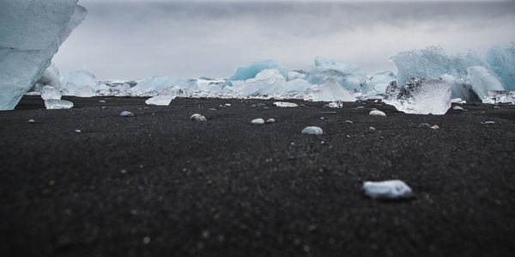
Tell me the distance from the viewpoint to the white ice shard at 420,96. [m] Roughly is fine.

~2.01 meters

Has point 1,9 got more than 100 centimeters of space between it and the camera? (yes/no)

Yes

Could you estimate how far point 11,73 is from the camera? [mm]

~1818 millimeters

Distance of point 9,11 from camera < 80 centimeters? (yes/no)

No

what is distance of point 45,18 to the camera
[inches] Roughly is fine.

~73 inches

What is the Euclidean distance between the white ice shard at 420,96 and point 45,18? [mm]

~2207 millimeters

